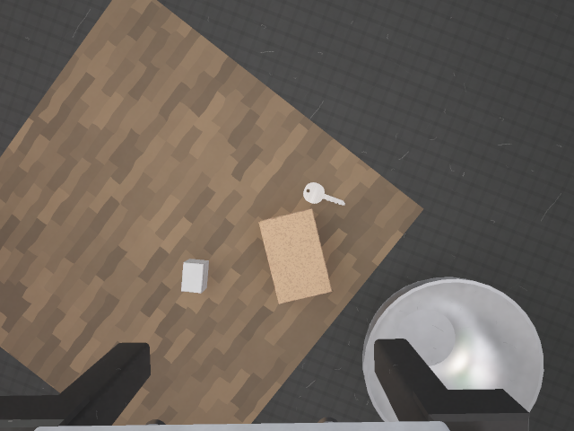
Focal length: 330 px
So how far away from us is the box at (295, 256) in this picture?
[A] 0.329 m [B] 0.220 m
[A]
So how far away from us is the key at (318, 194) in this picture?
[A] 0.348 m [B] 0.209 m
[A]
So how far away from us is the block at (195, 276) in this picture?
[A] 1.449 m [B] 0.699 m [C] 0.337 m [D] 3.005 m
[C]
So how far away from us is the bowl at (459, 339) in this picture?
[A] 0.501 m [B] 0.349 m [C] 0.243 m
[B]
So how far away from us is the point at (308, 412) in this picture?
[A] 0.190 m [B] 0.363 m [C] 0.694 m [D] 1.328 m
[B]
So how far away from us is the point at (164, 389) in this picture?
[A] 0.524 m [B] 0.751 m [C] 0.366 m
[C]
